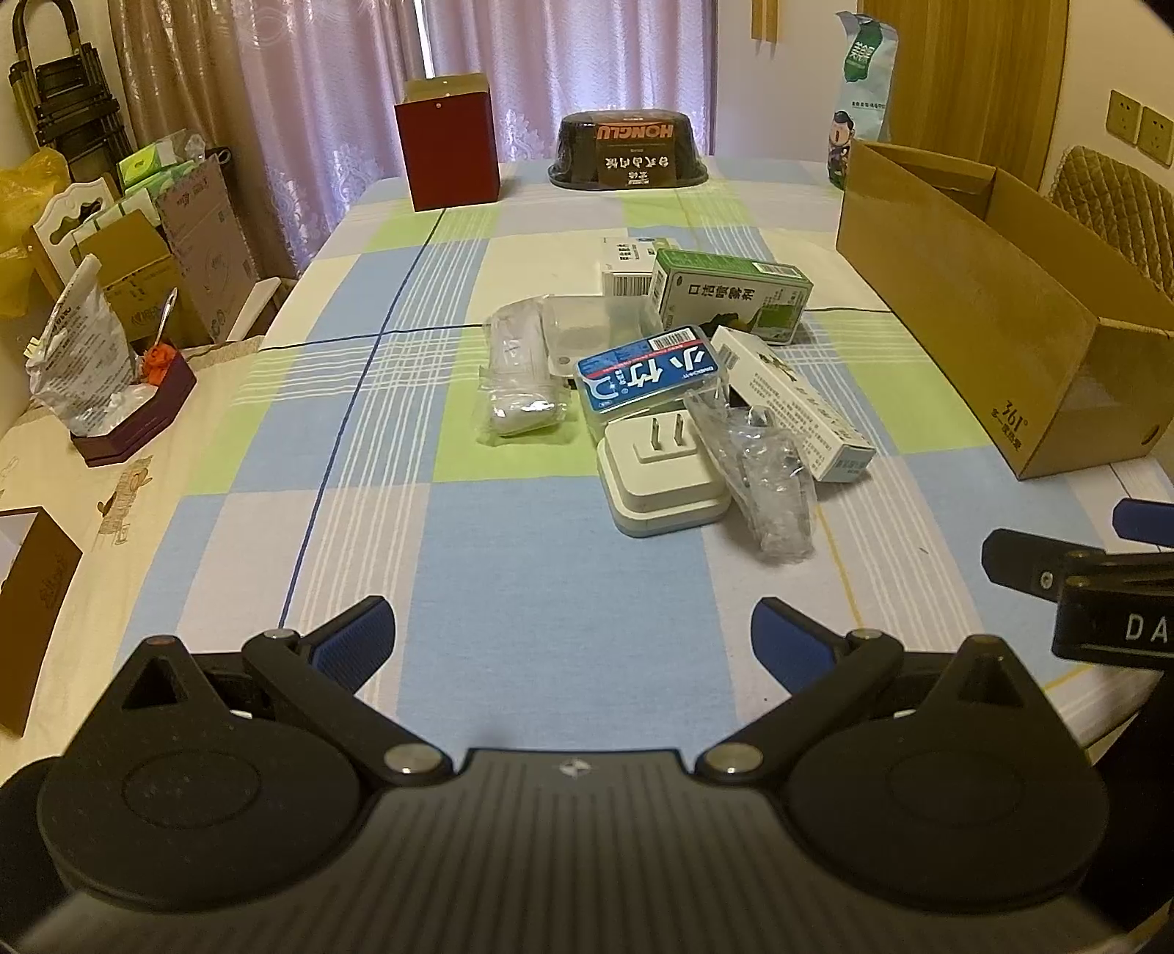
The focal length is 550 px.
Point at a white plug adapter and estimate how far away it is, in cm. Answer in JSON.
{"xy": [662, 481], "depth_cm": 26.4}
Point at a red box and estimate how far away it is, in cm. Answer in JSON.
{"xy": [446, 114], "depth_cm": 51.7}
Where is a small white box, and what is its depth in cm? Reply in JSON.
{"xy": [833, 448], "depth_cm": 26.4}
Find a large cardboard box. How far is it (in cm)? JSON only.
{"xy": [1000, 269], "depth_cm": 26.4}
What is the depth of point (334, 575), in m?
0.27
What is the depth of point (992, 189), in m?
0.43
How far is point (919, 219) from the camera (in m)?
0.34
